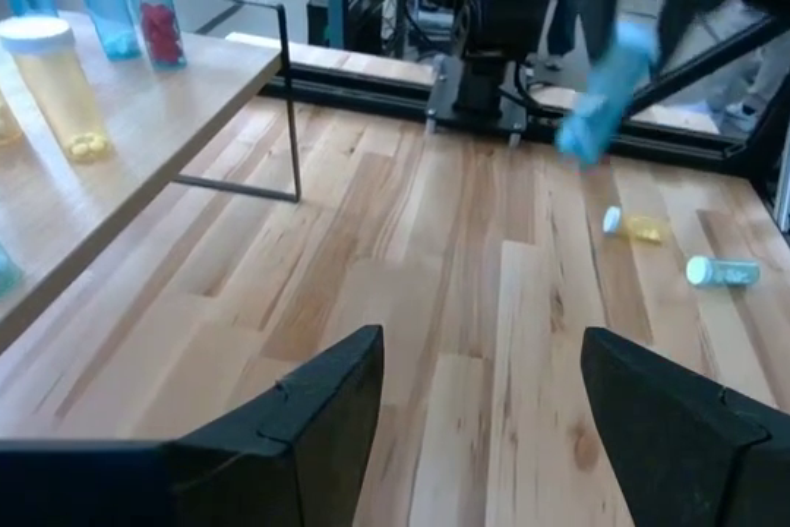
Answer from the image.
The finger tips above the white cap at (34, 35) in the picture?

No.

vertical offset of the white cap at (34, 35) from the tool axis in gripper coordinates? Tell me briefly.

Go 8.0 cm up.

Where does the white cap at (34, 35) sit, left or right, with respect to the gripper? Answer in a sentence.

To center on the white cap at (34, 35), the arm must translate left.

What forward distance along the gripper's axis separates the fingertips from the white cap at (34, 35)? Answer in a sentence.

Measured along the approach axis, the fingertips are short of the white cap at (34, 35) by 12.6 cm.

